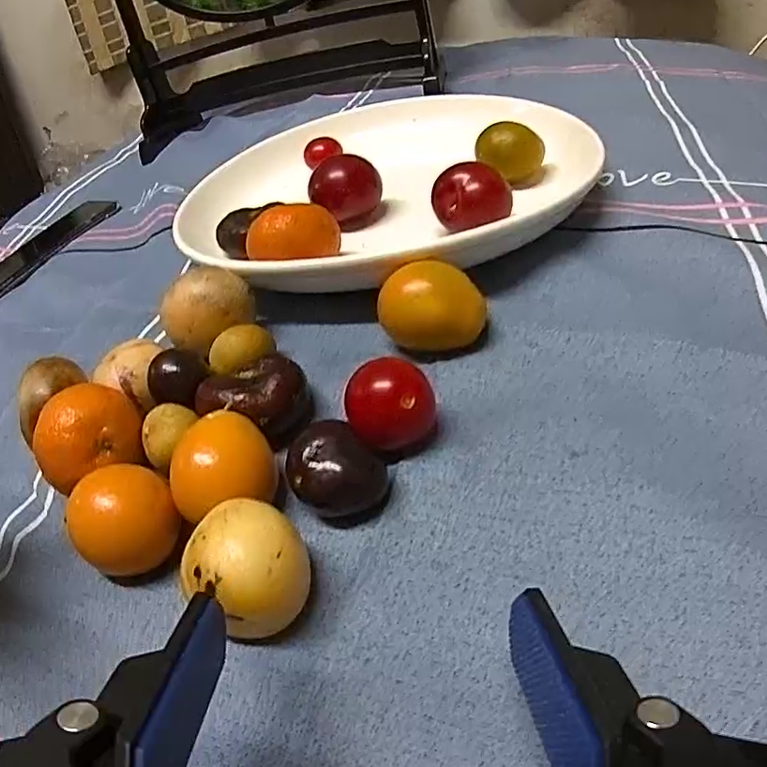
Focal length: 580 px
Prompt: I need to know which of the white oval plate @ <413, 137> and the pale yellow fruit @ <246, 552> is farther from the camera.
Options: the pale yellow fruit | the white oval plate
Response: the white oval plate

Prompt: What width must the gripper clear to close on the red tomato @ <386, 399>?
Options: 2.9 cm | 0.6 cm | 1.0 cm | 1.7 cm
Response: 2.9 cm

